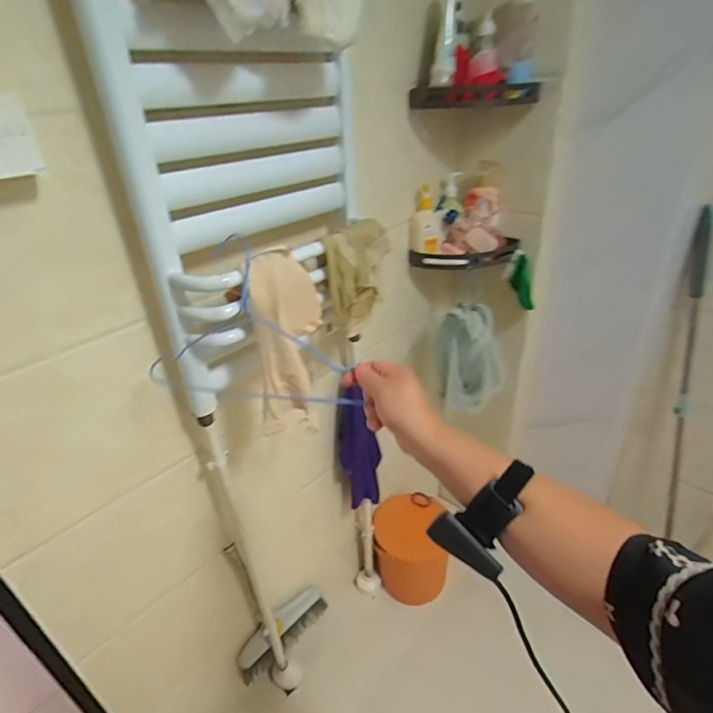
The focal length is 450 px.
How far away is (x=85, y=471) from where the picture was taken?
0.79 m

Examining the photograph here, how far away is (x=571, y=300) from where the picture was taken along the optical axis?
1.24 m

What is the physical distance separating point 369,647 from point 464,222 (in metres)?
1.29

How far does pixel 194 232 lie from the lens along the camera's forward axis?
3.265 ft

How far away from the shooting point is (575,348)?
1338 millimetres

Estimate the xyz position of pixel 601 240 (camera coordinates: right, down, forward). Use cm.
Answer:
(55.7, -26.3, 102.5)

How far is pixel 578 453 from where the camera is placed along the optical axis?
5.173ft

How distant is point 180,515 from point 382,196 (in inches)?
39.75

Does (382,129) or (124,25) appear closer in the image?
(124,25)

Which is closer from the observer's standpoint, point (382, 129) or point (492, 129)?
point (492, 129)

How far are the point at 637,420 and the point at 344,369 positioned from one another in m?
1.00

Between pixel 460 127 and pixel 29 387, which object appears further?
pixel 460 127

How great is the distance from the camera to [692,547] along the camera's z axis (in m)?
1.49

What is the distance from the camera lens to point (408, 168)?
1238 millimetres

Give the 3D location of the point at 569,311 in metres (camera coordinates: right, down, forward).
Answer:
(0.601, -0.127, 1.271)

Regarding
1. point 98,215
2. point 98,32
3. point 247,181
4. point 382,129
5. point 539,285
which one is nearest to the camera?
point 98,32

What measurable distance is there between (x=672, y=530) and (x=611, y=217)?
3.739 feet

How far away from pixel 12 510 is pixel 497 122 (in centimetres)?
119.5

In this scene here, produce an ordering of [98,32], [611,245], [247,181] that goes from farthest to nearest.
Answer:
[611,245] → [247,181] → [98,32]

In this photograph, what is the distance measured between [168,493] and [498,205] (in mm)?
1052

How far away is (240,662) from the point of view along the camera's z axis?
1.23 meters

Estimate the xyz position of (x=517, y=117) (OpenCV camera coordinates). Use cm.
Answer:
(35.1, -52.0, 98.1)

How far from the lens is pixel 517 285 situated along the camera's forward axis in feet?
3.83
